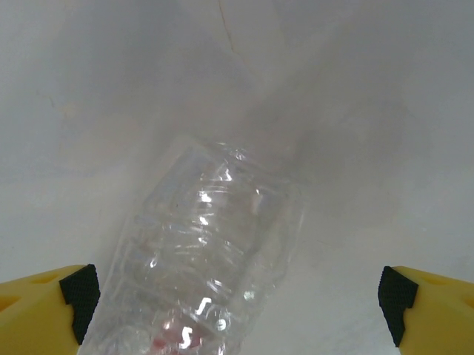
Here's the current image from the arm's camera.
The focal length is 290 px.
The side of the gripper that the red-labelled bottle at 207,259 is on is the left.
From the viewpoint of this photo, the red-labelled bottle at 207,259 is 15.9 cm away.
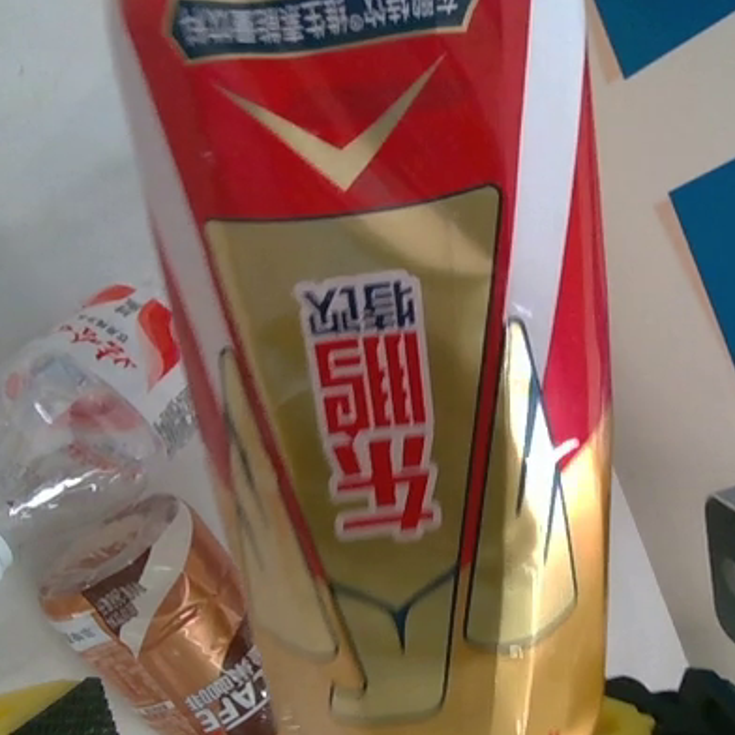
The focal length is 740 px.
The side of the gripper that the white-cap bottle at 55,452 is on is the left.
From the viewpoint of this photo, the brown-label bottle at 167,640 is 24.3 cm away.
